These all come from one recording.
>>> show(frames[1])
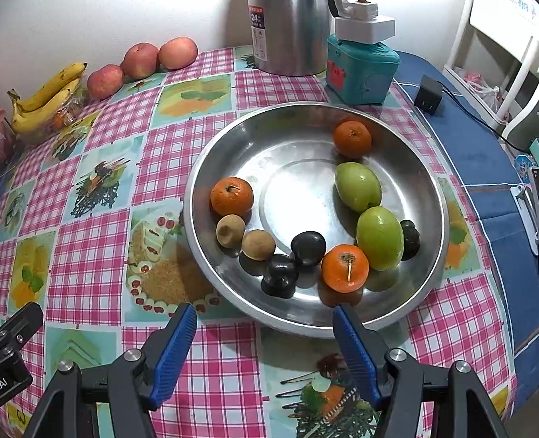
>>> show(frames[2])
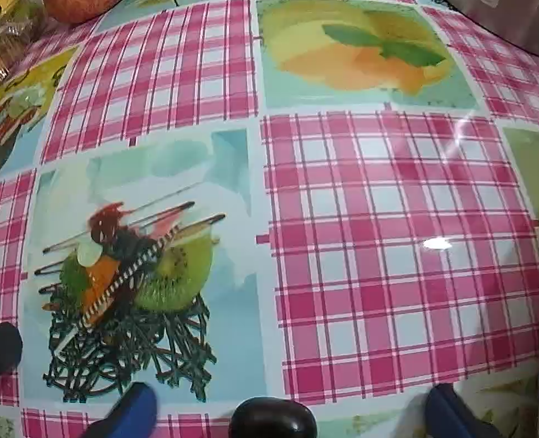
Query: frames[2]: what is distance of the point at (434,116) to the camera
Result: 15.1 cm
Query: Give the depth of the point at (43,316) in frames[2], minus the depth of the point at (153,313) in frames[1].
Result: -5.7 cm
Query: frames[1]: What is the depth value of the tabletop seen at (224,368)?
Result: 15.5 cm
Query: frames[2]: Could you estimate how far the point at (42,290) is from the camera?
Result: 12.8 cm
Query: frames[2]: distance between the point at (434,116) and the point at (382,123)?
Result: 3.0 cm
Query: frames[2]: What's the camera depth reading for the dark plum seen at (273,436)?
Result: 7.9 cm
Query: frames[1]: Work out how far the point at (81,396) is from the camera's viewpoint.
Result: 4.4 cm
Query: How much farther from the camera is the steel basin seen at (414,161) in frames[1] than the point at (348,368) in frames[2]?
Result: 10.6 cm
